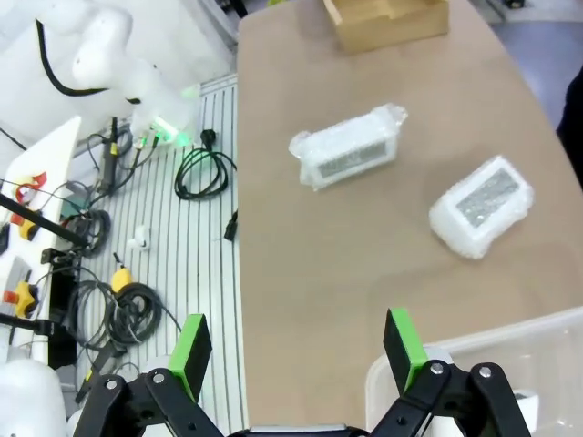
Say the depth of the point at (139,93). -> 730 millimeters
Say the depth of the point at (190,269). -> 728 millimeters
Say the depth of the point at (353,89). -> 596 millimeters
Say the depth of the point at (343,330). -> 453 millimeters
Say the depth of the point at (318,388). -> 434 millimeters
Say the depth of the point at (52,122). -> 1944 millimeters
Estimate depth: the point at (420,169). -> 499 millimeters
Estimate the true distance between the point at (52,122) and the point at (353,89). -> 2395 millimeters
